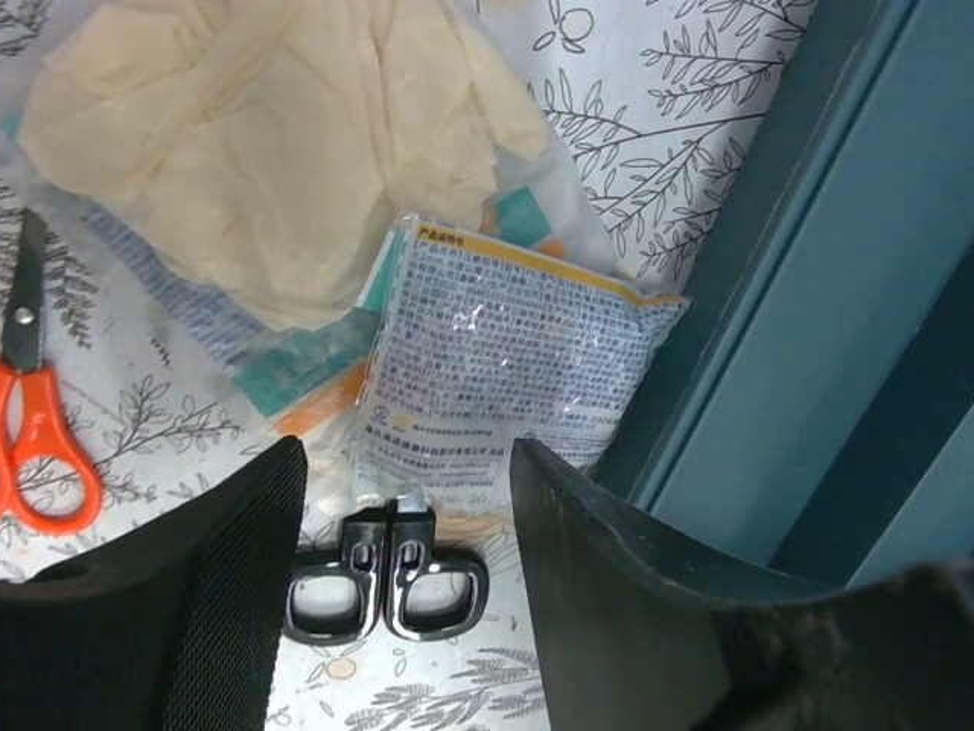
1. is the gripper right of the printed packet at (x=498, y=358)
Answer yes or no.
no
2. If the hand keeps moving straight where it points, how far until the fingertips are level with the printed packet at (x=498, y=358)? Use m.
Looks like 0.014 meters.
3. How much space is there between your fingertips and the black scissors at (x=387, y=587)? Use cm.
Something like 6.0 centimeters.
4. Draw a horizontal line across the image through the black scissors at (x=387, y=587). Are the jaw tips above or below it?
The jaw tips appear above the black scissors at (x=387, y=587) in the image.
